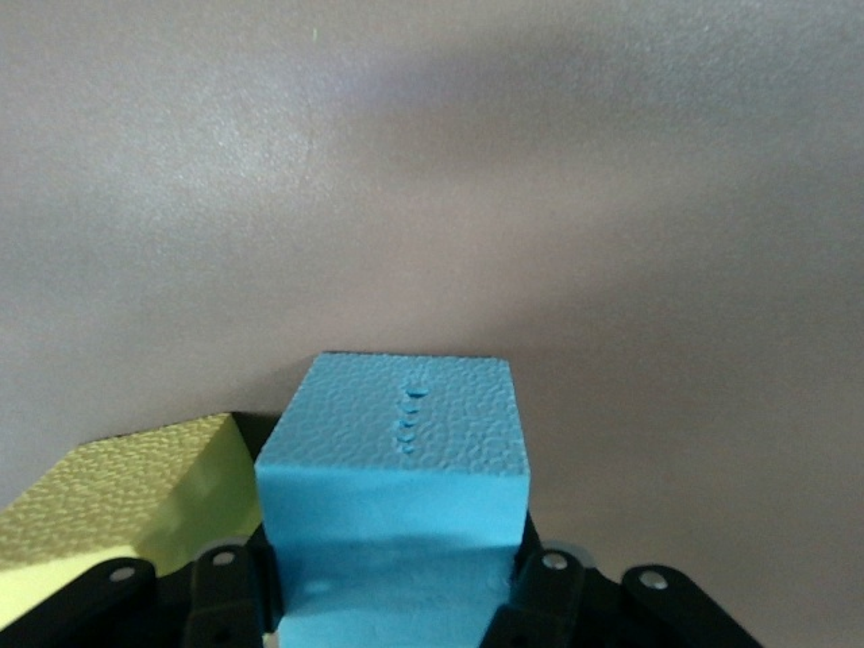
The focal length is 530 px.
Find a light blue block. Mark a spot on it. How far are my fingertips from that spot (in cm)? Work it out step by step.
Where the fingertips would meet: at (403, 527), depth ≈ 16.4 cm
Light blue block: at (392, 469), depth ≈ 11.3 cm
Forward = object depth − fingertip depth = 11.3 − 16.4 = -5.1 cm
Right of the fingertips ≈ 0.1 cm
Down from the fingertips ≈ -3.2 cm
Distance = √(forward² + right² + down²) = √((-5.1)² + 0.1² + (-3.2)²) = 6.0 cm
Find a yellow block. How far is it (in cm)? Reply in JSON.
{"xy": [157, 493], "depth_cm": 13.5}
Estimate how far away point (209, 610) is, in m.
0.09
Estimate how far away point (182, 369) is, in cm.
16.9
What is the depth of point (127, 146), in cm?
14.4
